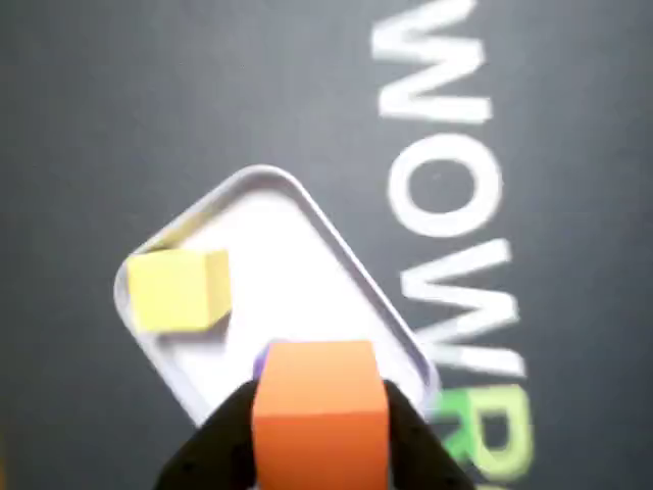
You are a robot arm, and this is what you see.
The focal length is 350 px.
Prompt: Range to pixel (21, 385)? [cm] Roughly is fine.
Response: 15 cm

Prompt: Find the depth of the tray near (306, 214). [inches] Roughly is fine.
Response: 6 in

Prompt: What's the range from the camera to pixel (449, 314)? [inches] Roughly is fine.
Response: 6 in

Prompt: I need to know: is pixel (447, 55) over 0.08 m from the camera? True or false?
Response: true

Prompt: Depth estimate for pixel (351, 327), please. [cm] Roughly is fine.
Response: 15 cm

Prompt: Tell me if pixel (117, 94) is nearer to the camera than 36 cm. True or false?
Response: true

